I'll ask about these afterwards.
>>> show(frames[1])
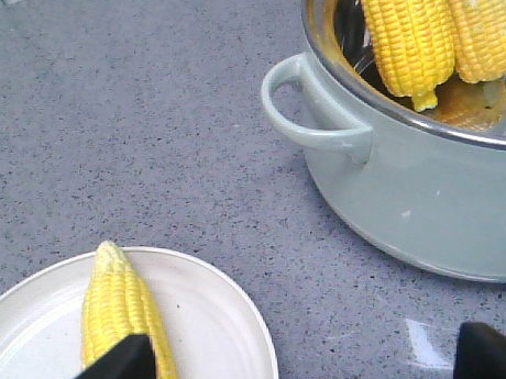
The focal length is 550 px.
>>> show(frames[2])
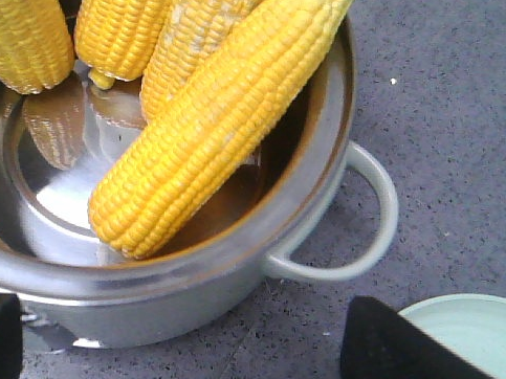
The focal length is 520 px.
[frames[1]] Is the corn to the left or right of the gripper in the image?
right

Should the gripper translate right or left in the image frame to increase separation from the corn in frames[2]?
right

